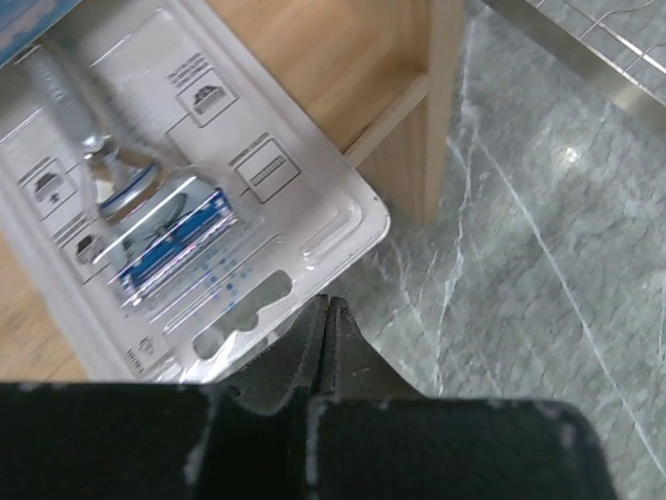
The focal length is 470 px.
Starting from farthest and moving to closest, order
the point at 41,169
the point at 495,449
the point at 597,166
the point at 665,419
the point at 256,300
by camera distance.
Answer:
the point at 597,166 > the point at 665,419 > the point at 41,169 > the point at 256,300 > the point at 495,449

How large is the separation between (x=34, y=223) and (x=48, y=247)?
0.011 m

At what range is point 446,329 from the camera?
0.338 m

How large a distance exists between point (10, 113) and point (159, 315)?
9.7cm

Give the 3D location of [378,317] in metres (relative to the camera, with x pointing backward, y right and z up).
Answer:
(-0.348, 0.034, -0.050)

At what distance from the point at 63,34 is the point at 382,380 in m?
0.172

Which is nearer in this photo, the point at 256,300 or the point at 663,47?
the point at 256,300

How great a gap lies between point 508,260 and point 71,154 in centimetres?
28.4

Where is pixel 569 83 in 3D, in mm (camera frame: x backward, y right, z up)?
(-356, 185, 130)

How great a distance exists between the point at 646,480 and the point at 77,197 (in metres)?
0.365

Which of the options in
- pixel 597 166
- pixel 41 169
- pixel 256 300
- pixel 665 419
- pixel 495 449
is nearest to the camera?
pixel 495 449

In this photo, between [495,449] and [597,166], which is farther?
[597,166]

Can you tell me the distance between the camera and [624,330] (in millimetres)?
316

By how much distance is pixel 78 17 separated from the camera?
0.562ft

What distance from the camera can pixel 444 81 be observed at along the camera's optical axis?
6.43 inches

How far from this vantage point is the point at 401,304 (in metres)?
0.347

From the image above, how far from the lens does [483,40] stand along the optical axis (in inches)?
14.77

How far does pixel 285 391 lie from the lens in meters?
0.076

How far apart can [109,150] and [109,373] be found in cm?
7.2

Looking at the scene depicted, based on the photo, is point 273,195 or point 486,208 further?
point 486,208

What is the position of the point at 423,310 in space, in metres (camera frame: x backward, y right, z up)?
(-0.343, 0.067, -0.045)

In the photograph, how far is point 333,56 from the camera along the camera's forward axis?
0.154 metres

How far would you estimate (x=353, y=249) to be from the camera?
0.139 meters
